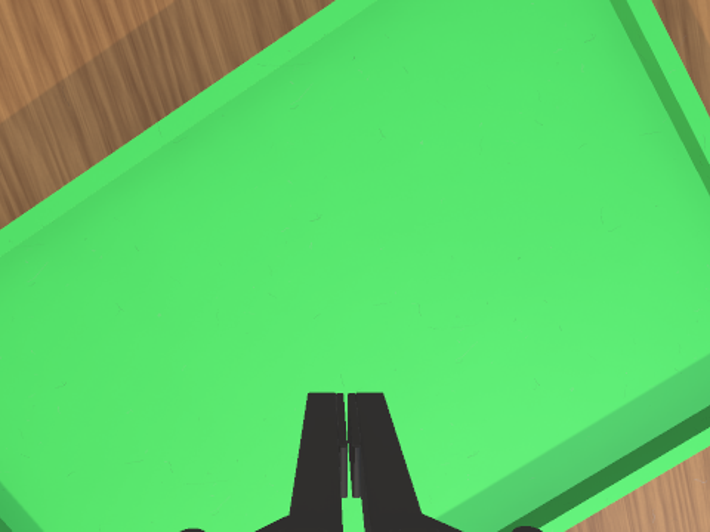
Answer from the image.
Input: What's the straight distance from the tray at [357, 256] over to point [357, 188]? Use centimetres. Number only.
Output: 2
Input: Please tell me the depth of point [198, 49] as seen from the camera. Use centimetres. Number only.
Output: 19
Input: distance camera the tray at [357, 256]
Use centimetres. Number only.
Output: 21
Input: How far away from the viewer does point [388, 296] sit? Use centimetres. Number only.
Output: 21
Input: What distance separates point [576, 250] from the camera? Use centimetres. Number only.
Output: 22
Input: For the log: distance between point [198, 49] and point [576, 250]? Use centimetres. Number only.
Output: 12
